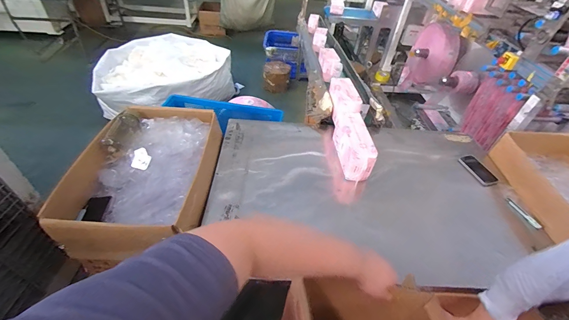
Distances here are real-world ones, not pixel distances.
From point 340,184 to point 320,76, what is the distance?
83.4 cm

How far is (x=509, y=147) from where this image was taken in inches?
44.34

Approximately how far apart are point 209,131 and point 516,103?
179.3cm

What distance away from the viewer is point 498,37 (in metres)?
1.746

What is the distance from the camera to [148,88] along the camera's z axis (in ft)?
7.604

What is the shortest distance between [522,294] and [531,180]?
613 mm

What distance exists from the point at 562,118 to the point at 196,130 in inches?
79.40

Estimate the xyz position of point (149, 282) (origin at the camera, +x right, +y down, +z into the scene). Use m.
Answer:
(-0.128, 0.116, 0.264)

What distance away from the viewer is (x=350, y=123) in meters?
1.098

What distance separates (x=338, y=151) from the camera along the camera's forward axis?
1150 mm

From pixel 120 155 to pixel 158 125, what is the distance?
0.180 m

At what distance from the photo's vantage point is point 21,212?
827 mm

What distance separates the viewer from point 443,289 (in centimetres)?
79.4

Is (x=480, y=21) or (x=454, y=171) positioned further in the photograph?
(x=480, y=21)

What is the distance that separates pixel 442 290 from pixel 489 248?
11.08 inches

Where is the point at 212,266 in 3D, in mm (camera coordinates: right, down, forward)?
(-82, 121, 316)

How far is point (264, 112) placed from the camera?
1.986 m

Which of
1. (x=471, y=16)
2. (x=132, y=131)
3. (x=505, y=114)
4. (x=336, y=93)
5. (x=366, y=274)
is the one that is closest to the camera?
(x=366, y=274)

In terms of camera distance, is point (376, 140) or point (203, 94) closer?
point (376, 140)

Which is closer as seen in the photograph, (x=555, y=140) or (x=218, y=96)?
(x=555, y=140)

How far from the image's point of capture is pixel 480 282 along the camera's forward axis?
85.2cm

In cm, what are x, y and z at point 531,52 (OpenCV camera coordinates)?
(132.9, -58.0, 150.2)

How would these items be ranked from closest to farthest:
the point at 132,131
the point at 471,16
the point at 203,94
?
the point at 132,131
the point at 471,16
the point at 203,94
